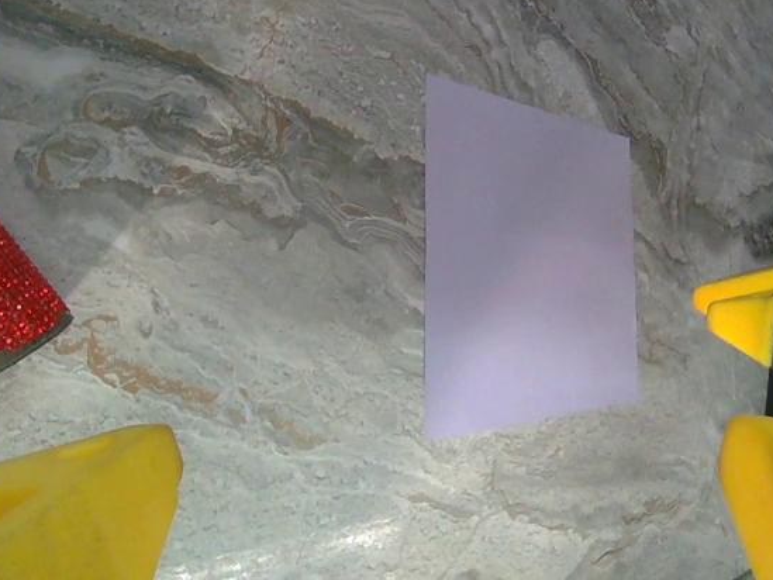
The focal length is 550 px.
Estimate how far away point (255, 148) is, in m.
0.241
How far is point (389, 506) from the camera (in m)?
0.268
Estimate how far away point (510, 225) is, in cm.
33.6
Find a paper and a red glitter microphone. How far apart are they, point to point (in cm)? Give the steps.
Paper: pixel (530, 270), depth ≈ 34.4 cm
Red glitter microphone: pixel (23, 311), depth ≈ 15.7 cm
Gap in the image plane ≈ 17.7 cm
Depth gap = 34.4 - 15.7 = 18.7 cm
Distance = √(gap in the image plane² + depth gap²) = √(17.7² + 18.7²) = 25.7 cm
